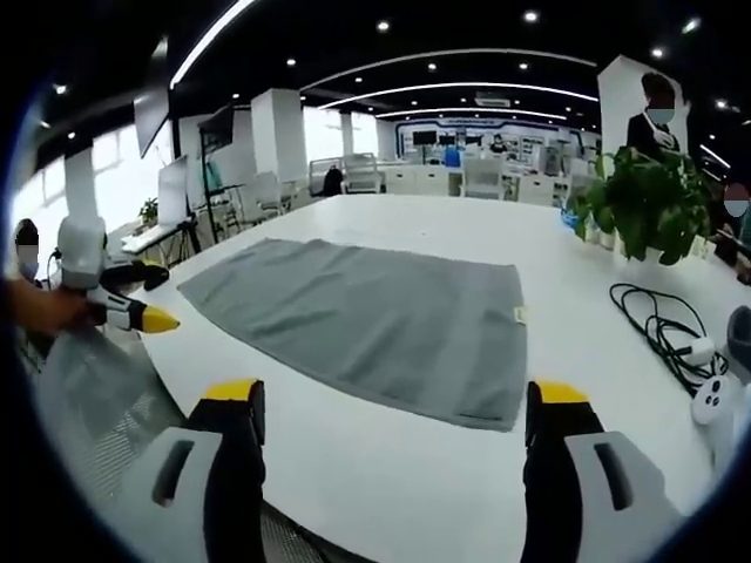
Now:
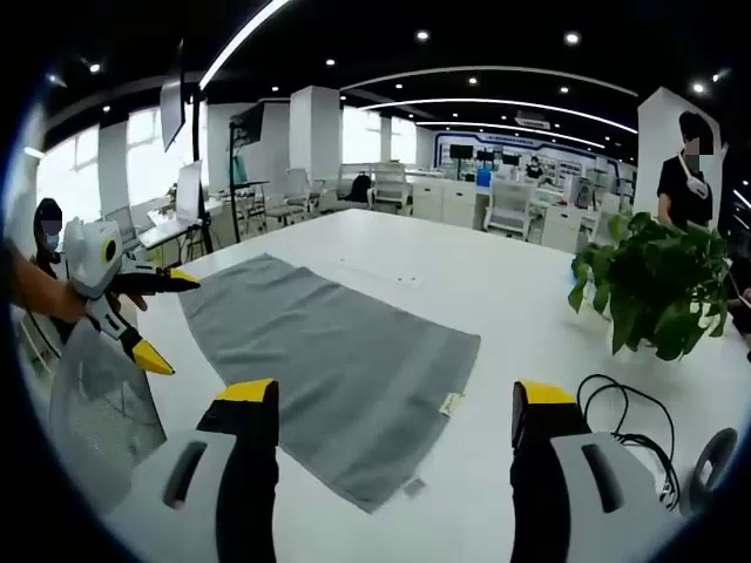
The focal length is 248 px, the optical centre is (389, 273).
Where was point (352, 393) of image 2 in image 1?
[427, 325]
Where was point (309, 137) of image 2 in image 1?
[273, 141]
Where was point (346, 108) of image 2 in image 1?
[306, 109]
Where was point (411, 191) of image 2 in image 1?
[383, 180]
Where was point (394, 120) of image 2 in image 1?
[354, 115]
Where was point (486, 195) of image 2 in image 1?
[458, 173]
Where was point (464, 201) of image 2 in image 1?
[437, 181]
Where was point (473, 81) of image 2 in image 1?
[432, 67]
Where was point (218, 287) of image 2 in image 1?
[227, 271]
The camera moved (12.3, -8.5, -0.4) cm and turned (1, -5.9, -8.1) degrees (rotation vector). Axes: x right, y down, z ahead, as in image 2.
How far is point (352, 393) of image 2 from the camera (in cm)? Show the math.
Match in image 1: (427, 325)
Lens distortion: too large to triangulate
Depth by eye ≈ 31.5 cm
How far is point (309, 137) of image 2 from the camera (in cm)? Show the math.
Match in image 1: (273, 141)
Lens distortion: too large to triangulate
Depth by eye ≈ 425.8 cm
